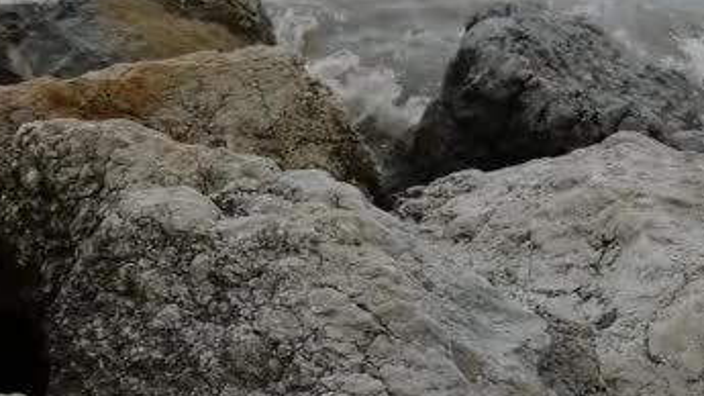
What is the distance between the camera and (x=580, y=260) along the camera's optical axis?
5.18 metres

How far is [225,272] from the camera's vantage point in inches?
170

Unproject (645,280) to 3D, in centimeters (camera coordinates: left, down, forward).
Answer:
(-102, 29, 495)

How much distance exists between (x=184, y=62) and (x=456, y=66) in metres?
2.28

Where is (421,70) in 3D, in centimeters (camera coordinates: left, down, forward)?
(-55, -102, 1140)

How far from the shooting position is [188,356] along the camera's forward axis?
418 centimetres

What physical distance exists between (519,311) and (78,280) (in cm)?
141

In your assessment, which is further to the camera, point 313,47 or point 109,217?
point 313,47

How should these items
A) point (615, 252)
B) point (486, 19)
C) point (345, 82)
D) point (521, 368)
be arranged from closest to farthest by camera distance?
1. point (521, 368)
2. point (615, 252)
3. point (486, 19)
4. point (345, 82)

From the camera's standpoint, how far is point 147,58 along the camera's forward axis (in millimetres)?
7754

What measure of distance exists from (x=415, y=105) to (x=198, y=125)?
16.4 feet

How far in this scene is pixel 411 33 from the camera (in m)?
12.2

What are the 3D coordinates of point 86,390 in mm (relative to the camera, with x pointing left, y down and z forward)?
(815, 592, 4352)

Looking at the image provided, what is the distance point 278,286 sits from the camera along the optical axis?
166 inches

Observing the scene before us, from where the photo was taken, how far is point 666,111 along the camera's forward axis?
759 cm

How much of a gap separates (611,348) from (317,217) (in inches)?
42.0

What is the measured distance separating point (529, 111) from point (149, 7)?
238 cm

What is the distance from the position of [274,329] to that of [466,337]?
22.3 inches

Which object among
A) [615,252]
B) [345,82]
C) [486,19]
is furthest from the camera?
[345,82]

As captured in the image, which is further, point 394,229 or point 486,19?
point 486,19

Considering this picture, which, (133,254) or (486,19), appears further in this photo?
(486,19)

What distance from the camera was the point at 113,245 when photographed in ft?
14.8

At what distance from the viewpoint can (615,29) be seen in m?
12.6
